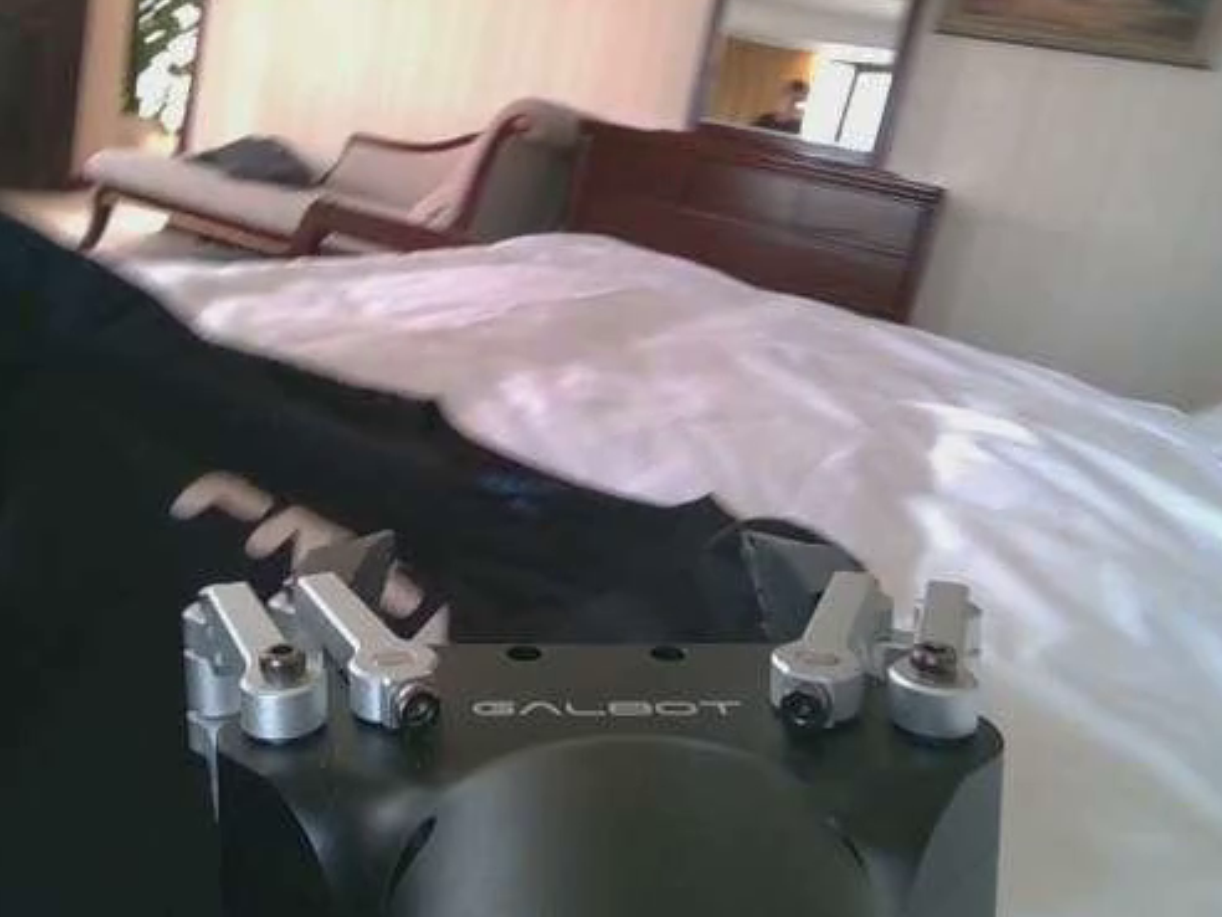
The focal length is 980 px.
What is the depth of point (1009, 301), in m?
3.211
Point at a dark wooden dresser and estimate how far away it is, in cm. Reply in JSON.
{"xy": [781, 219], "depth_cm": 302.4}
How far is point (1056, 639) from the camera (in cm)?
44.5
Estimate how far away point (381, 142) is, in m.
4.032
